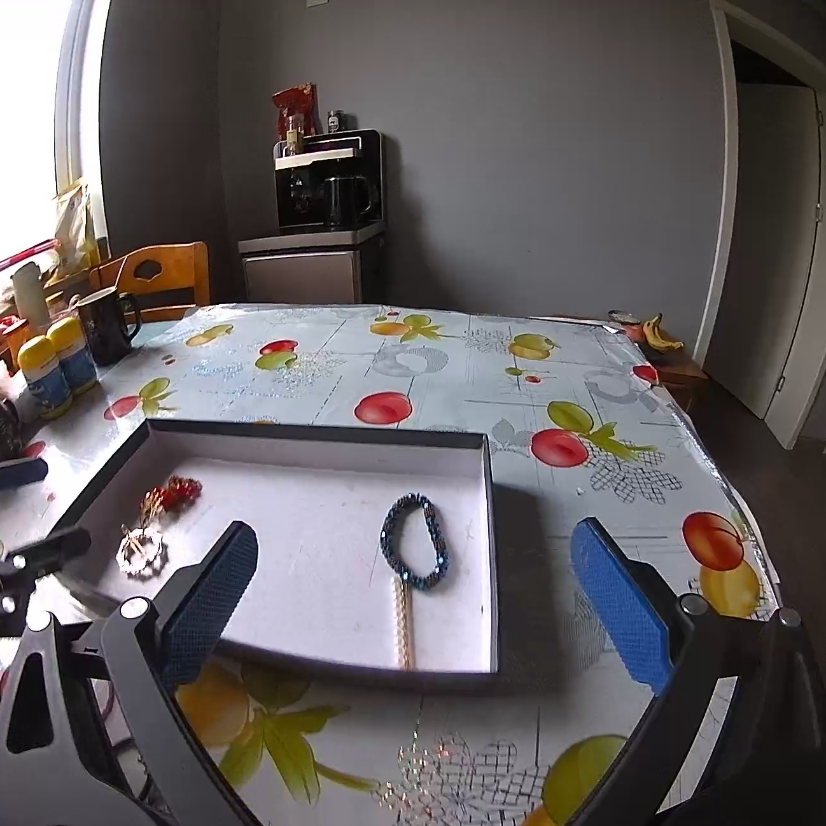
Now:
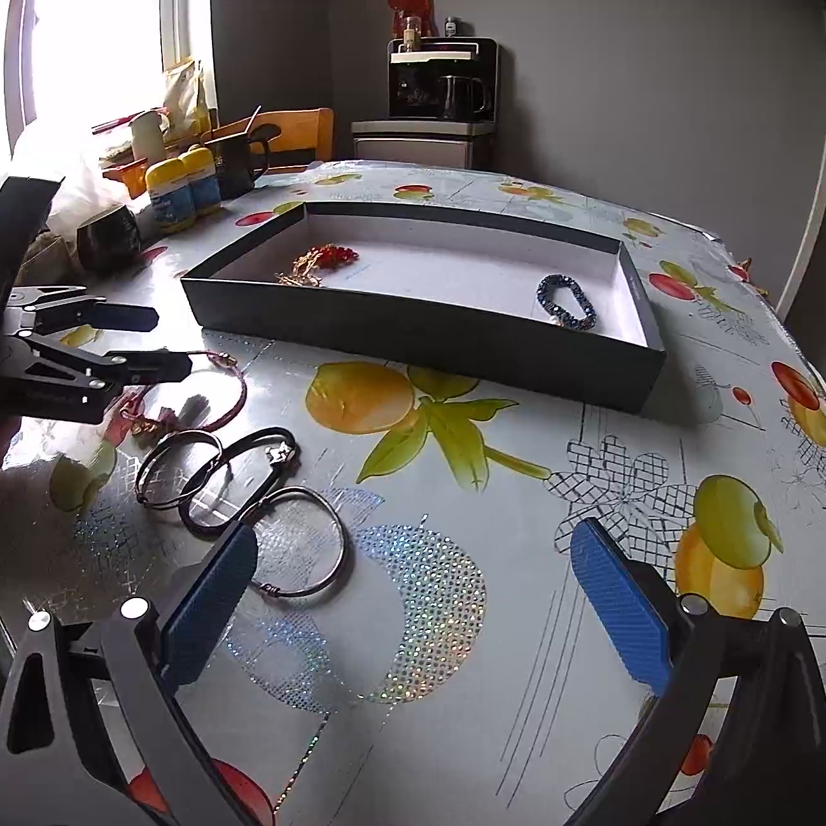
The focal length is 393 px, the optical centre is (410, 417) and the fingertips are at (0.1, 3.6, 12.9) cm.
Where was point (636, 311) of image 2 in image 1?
[489, 563]
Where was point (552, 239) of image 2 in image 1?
[406, 445]
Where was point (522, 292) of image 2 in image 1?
[366, 538]
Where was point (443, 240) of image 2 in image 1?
[291, 458]
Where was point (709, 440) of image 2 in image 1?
[576, 701]
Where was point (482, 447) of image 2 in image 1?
[312, 763]
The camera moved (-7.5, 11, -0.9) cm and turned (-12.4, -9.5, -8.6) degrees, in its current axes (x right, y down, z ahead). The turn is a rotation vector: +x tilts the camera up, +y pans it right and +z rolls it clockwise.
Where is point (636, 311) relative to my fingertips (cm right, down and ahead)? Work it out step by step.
Same point in image 1: (489, 563)
Lens distortion: too large to triangulate
Estimated depth ≈ 20.9 cm
Right of the camera ≈ 14.1 cm
Down from the camera ≈ -6.6 cm
Offset = (right, down, depth) - fingertips = (14.1, -6.6, 20.9) - (0.1, 3.6, 12.9) = (14.0, -10.2, 8.0) cm
Between the fingers? no
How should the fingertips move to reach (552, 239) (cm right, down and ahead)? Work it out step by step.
Same point in image 1: (406, 445)
Lens distortion: too large to triangulate
Estimated depth ≈ 28.5 cm
Right of the camera ≈ 11.8 cm
Down from the camera ≈ -14.7 cm
Offset = (right, down, depth) - fingertips = (11.8, -14.7, 28.5) - (0.1, 3.6, 12.9) = (11.7, -18.3, 15.6) cm
Between the fingers? no
